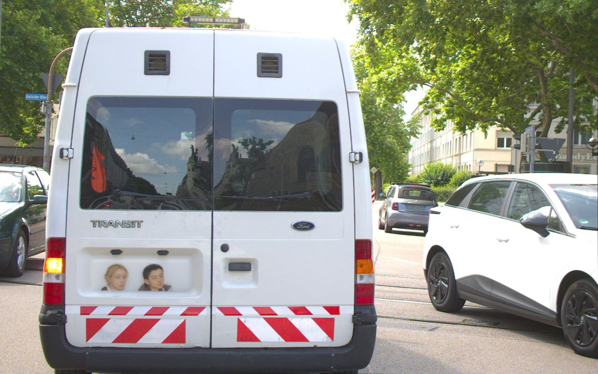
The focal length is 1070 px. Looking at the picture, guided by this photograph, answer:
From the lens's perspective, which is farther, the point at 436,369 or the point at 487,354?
the point at 487,354

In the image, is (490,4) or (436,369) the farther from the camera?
(490,4)

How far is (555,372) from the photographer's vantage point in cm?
827

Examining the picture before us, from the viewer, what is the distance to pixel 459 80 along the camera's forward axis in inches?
2287

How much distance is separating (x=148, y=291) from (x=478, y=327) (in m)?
5.58

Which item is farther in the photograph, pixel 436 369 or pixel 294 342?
pixel 436 369

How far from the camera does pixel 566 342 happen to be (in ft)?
29.9

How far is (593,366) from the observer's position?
8.51m

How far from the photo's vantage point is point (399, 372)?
801 cm

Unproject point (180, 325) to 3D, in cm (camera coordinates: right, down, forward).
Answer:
(-64, 77, 583)

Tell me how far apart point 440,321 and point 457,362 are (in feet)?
7.73

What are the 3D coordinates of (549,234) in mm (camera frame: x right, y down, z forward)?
(2260, 456, 9557)

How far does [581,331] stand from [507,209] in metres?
1.84

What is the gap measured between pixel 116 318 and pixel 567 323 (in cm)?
456

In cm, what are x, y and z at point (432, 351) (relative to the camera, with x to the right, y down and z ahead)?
(114, 140, 899)

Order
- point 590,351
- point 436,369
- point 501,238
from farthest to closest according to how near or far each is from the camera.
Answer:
1. point 501,238
2. point 590,351
3. point 436,369

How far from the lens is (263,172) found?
8474 millimetres

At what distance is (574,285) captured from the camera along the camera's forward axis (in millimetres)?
9100

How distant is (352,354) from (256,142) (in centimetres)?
288

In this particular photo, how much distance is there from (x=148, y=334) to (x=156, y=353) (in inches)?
4.5

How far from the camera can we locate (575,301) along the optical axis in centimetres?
894

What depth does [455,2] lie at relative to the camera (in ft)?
126

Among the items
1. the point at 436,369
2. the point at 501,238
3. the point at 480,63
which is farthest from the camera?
the point at 480,63
